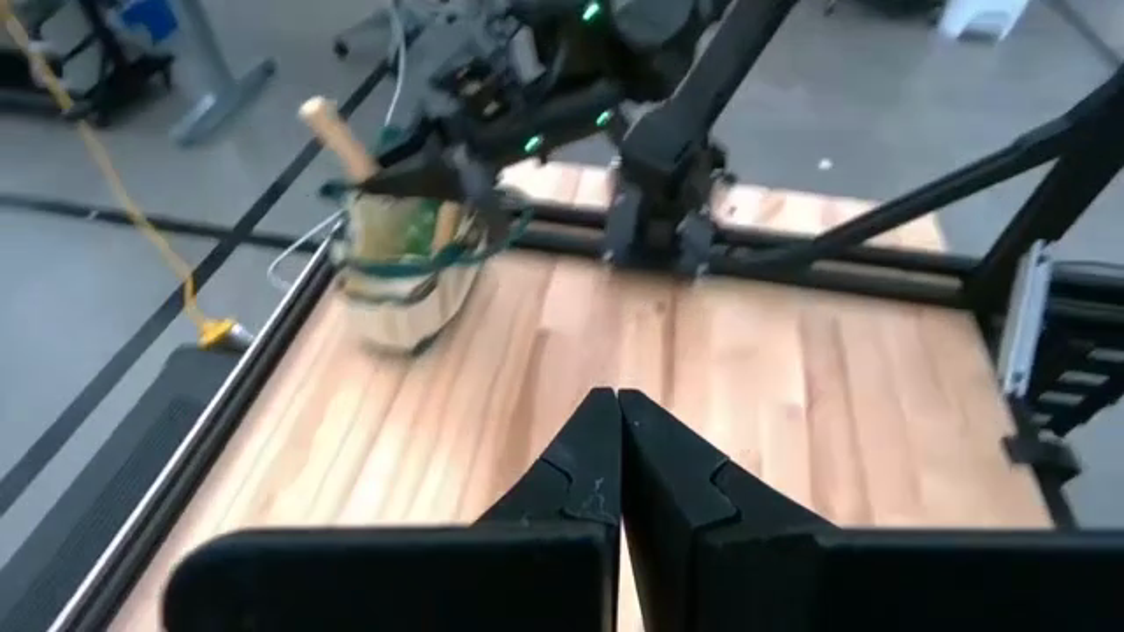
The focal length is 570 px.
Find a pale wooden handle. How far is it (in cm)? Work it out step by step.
Location: (322, 120)
Edges: (308, 100), (369, 174)
Apparent size = sqrt((369 - 308)**2 + (174 - 100)**2) = 96 px
Actual size ~ 6.7 cm
Depth = focal length * actual size / apparent size = 570 * 6.7 / 96 = 39.8 cm
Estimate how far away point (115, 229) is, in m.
1.968
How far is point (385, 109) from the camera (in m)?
2.534
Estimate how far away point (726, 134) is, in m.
2.437
